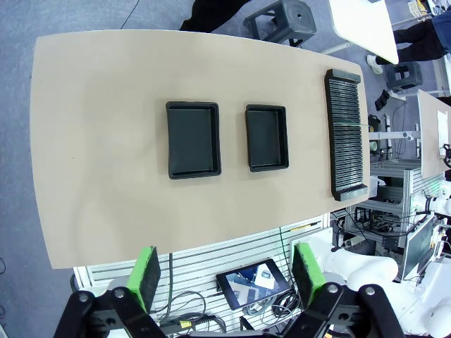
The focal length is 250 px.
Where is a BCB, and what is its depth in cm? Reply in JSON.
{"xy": [349, 126], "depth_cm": 88.5}
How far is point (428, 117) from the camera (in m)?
1.344
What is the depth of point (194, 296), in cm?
83.5
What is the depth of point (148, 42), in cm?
58.0
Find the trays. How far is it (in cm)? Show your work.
Location: (192, 139)
Edges: (192, 102), (195, 177)
Span in the image = √((195 - 192)² + (177 - 102)²) = 75 px
Physical span ≈ 19.1 cm
Depth = focal length × physical span / span in the image = 250 × 19.1 / 75 = 63.7 cm
